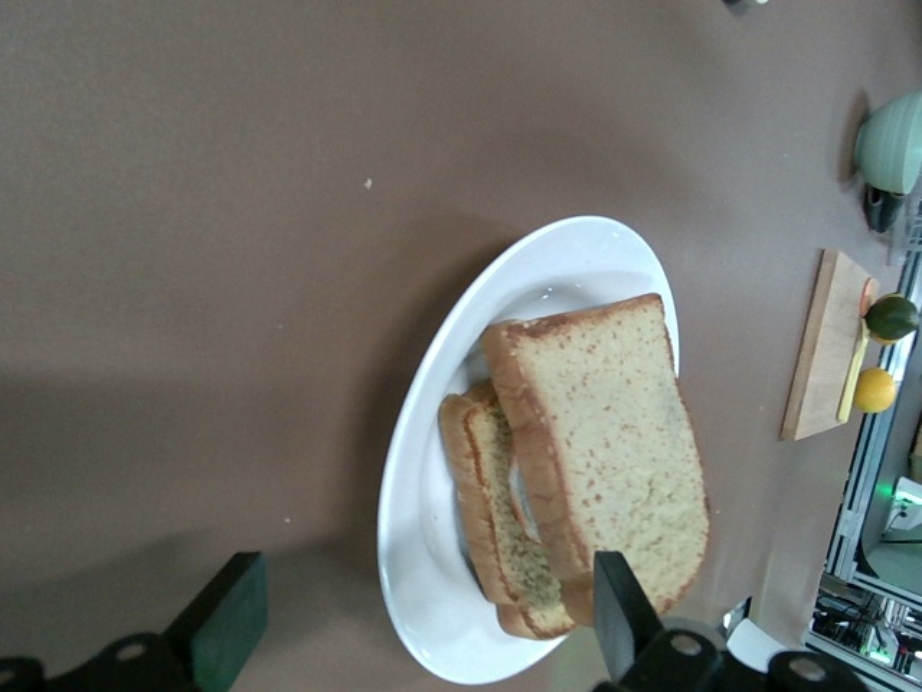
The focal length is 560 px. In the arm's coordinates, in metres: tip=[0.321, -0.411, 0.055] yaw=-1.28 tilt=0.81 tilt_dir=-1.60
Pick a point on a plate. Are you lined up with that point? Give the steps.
Plate: pixel (432, 578)
Where the gripper would land if it went straight down: (386, 532)
Offset right in the picture ≈ 0.030 m
Offset up in the picture ≈ -0.045 m
Picture right, in the arm's axes = (cos(yaw), sin(yaw)) = (cos(-1.28), sin(-1.28)) = (0.287, -0.958)
Picture up, in the arm's axes = (-sin(yaw), cos(yaw)) = (0.958, 0.287)
Move = offset right · picture right + offset up · picture up = 0.030 · (0.287, -0.958) + (-0.045) · (0.958, 0.287) = (-0.034, -0.042) m
Target = tip + move = (0.321, -0.411) + (-0.034, -0.042) = (0.287, -0.453) m
Distance to move = √((-0.034)² + (-0.042)²) = 0.054 m
Lined up (within 0.02 m)? 0.054 ≥ 0.02, so no
